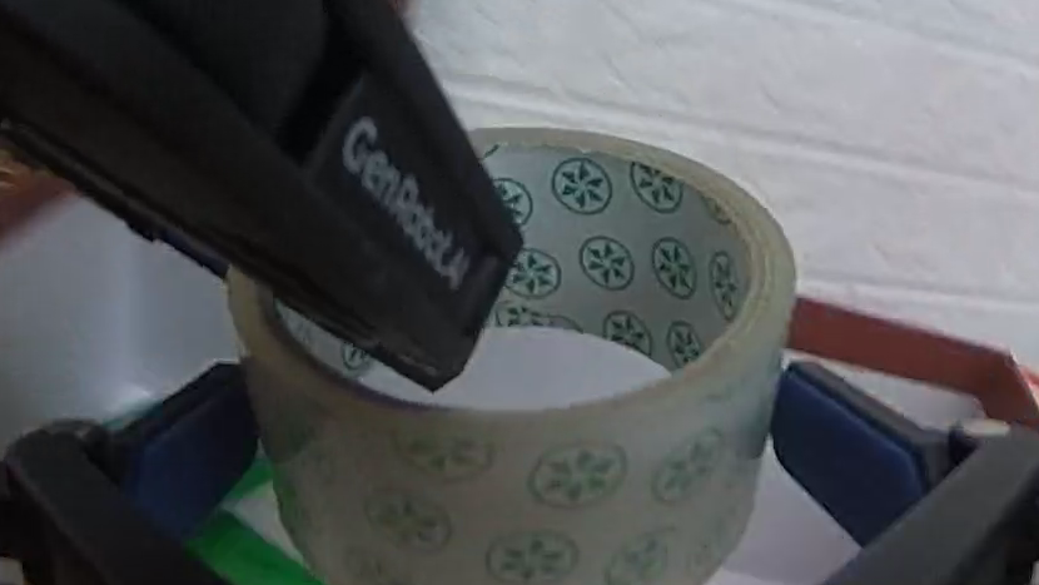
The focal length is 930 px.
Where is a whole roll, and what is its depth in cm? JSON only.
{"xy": [542, 487], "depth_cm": 9.7}
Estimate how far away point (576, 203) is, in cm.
15.6
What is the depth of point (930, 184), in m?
0.494
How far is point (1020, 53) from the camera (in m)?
0.476
